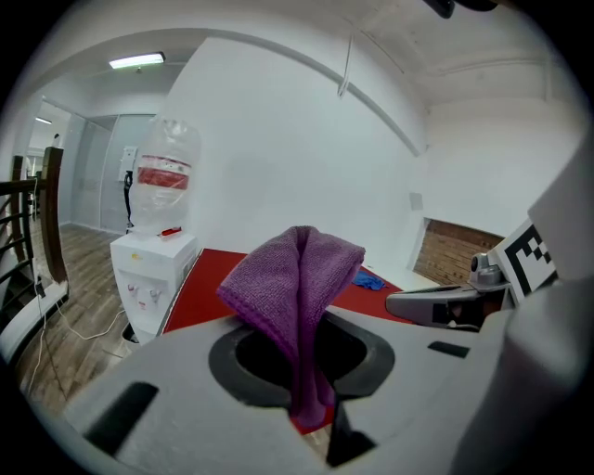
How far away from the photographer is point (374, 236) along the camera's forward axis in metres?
1.214

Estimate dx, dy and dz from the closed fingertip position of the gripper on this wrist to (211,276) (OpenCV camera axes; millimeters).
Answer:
(-356, 104, 392)

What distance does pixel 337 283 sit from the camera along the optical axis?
0.094m

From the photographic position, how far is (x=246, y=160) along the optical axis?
0.682 metres

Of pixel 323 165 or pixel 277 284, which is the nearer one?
pixel 277 284

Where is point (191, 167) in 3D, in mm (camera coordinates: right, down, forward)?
(-429, -282, 455)

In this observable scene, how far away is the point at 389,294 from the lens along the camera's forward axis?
713mm

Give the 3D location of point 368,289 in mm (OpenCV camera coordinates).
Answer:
(405, 306, 731)

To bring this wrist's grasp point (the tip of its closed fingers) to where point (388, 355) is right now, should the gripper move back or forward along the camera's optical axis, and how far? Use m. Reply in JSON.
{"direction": "back", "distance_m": 0.067}

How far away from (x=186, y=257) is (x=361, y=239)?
1225 mm

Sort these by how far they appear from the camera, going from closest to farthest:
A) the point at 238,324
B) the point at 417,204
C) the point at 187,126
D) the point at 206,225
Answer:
the point at 238,324 < the point at 187,126 < the point at 206,225 < the point at 417,204

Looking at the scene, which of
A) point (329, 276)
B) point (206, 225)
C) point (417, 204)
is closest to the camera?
point (329, 276)

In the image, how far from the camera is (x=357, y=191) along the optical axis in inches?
40.11

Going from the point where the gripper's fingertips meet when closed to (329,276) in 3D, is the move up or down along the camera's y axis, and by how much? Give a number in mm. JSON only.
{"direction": "up", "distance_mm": 25}

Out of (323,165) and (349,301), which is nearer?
(349,301)

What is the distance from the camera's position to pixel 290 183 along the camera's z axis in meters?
0.807

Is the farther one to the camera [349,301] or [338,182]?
[338,182]

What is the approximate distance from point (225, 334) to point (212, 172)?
0.802 m

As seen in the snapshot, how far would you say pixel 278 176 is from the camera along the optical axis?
2.536 feet

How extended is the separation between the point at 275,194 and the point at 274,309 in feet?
2.582

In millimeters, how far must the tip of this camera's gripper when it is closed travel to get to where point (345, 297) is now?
594

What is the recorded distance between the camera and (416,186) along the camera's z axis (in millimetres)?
1353

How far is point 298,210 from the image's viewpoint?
87.2 cm

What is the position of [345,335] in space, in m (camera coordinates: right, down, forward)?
(0.027, 0.056, 0.068)

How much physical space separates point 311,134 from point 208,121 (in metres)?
0.605

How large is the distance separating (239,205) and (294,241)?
0.721m

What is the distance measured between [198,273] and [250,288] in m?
0.572
